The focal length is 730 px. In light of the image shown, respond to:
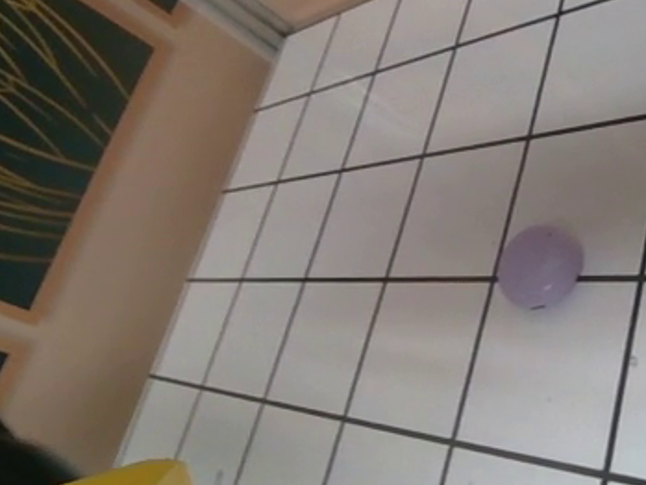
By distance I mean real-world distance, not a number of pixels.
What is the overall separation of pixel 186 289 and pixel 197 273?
0.020m

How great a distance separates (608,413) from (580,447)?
0.071 feet

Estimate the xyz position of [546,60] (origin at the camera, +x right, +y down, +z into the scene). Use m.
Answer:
(0.154, -0.125, 0.484)

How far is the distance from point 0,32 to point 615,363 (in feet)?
2.140

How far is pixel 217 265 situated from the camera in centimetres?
73.0

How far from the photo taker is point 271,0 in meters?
0.860

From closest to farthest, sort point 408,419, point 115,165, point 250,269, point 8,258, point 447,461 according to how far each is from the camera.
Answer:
point 447,461 → point 408,419 → point 250,269 → point 8,258 → point 115,165

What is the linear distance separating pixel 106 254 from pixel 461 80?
16.78 inches

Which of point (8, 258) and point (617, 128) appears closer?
point (617, 128)

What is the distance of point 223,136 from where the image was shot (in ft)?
2.852

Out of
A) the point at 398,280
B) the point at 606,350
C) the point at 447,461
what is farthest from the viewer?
the point at 398,280

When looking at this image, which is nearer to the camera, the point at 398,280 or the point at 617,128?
the point at 617,128

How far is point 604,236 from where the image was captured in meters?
0.388

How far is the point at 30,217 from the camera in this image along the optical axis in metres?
0.750

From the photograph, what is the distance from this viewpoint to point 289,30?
0.883m

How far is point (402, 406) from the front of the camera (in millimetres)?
456

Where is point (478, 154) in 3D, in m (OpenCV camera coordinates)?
(0.109, -0.061, 0.499)

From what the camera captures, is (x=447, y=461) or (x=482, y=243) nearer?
(x=447, y=461)

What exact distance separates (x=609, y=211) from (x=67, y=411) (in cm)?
57.8

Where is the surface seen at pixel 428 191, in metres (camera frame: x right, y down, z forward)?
(0.077, -0.037, 0.526)

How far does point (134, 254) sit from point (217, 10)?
0.972 ft

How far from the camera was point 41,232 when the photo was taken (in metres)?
0.755

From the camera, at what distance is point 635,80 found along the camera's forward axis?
0.417m
